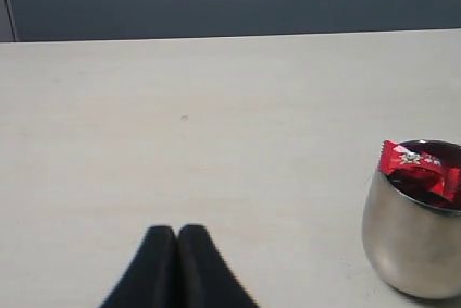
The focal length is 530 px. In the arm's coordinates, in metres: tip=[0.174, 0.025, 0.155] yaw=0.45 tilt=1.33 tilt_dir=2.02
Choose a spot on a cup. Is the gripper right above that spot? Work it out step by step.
Cup: pixel (433, 231)
Going straight down, the gripper lands: below the picture
Error right in the picture ≈ 0.142 m
Error up in the picture ≈ 0.133 m
Picture right, in the arm's axes = (cos(yaw), sin(yaw)) = (cos(0.45), sin(0.45)) = (0.900, 0.435)
Picture up, in the arm's axes = (-sin(yaw), cos(yaw)) = (-0.435, 0.900)
Move = error right × picture right + error up × picture up = 0.142 × (0.900, 0.435) + 0.133 × (-0.435, 0.900) = (0.070, 0.181) m
Goal = tip + move = (0.174, 0.025) + (0.070, 0.181) = (0.244, 0.206) m
Length of the move = √(0.070² + 0.181²) = 0.194 m
Lined up (within 0.02 m)? 0.194 ≥ 0.02, so no
